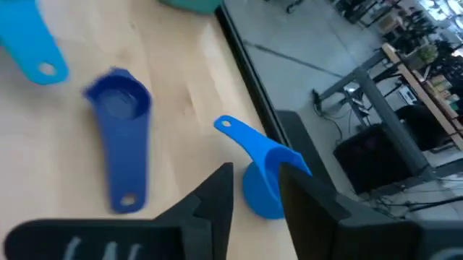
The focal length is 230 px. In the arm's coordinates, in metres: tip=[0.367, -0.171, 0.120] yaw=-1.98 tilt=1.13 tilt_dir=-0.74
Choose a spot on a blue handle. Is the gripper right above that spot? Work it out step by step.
Blue handle: pixel (26, 38)
Where the gripper would land: (161, 231)
Error right in the image ~ -0.137 m
Error up in the image ~ 0.105 m
Image right, in the arm's axes = (cos(yaw), sin(yaw)) = (cos(-1.98), sin(-1.98)) = (-0.398, -0.917)
Image up, in the arm's axes = (-sin(yaw), cos(yaw)) = (0.917, -0.398)
Move = error right * image right + error up * image up = -0.137 * (-0.398, -0.917) + 0.105 * (0.917, -0.398) = (0.151, 0.084) m
Goal = tip + move = (0.367, -0.171) + (0.151, 0.084) = (0.518, -0.087) m
Distance to move = sqrt(0.151**2 + 0.084**2) = 0.173 m
Lined up (within 0.02 m)? 0.173 >= 0.02, so no
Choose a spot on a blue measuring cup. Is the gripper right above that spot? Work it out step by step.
Blue measuring cup: pixel (269, 152)
Where the gripper would land: (161, 231)
Error right in the image ~ 0.086 m
Error up in the image ~ 0.082 m
Image right, in the arm's axes = (cos(yaw), sin(yaw)) = (cos(-1.98), sin(-1.98)) = (-0.398, -0.917)
Image up, in the arm's axes = (-sin(yaw), cos(yaw)) = (0.917, -0.398)
Move = error right * image right + error up * image up = 0.086 * (-0.398, -0.917) + 0.082 * (0.917, -0.398) = (0.041, -0.111) m
Goal = tip + move = (0.367, -0.171) + (0.041, -0.111) = (0.408, -0.282) m
Distance to move = sqrt(0.041**2 + (-0.111)**2) = 0.118 m
Lined up (within 0.02 m)? 0.118 >= 0.02, so no
